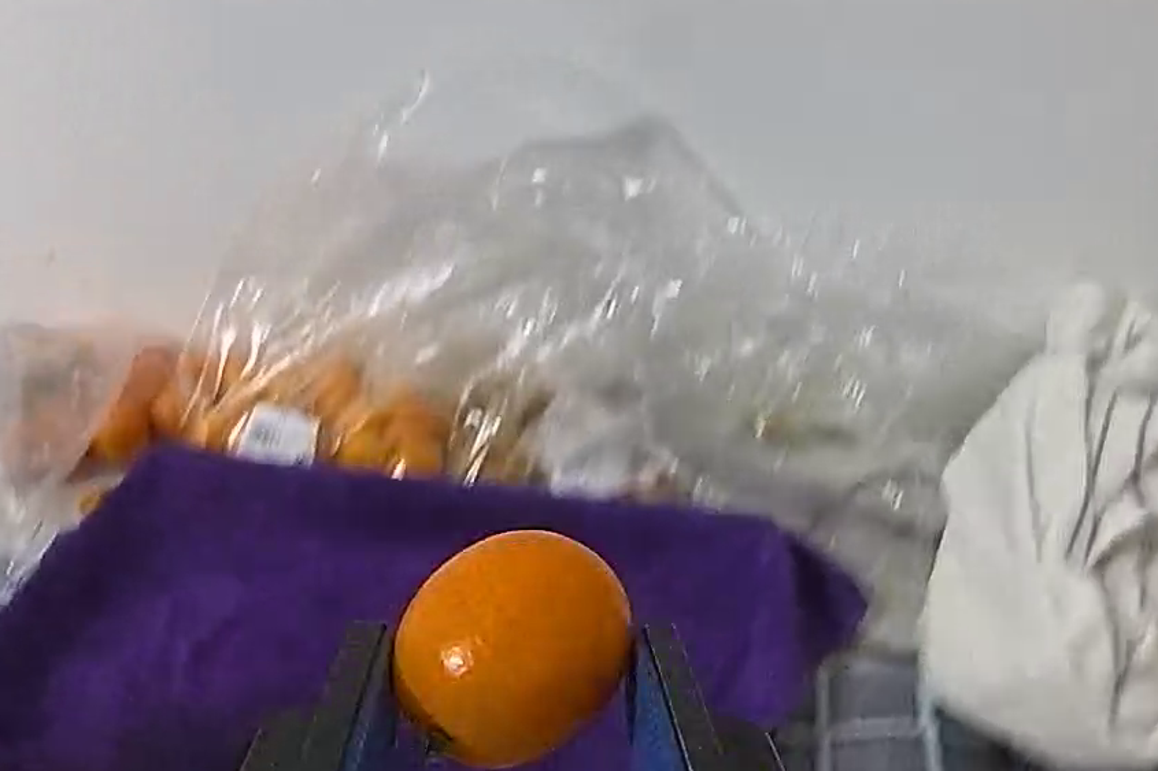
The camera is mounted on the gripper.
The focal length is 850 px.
**What is the larger object in real life, the white cloth near (1062, 610) or the orange near (514, 640)?
1: the orange
2: the white cloth**
2

**Is the orange near (514, 640) at a larger or smaller distance from the camera than the white cloth near (1062, 610)? Pick farther or closer.
1: closer
2: farther**
1

**The towel near (195, 610) is the target. Does the orange near (514, 640) need to go farther from the camera or closer to it to reach it? Pick one.
1: farther
2: closer**
1

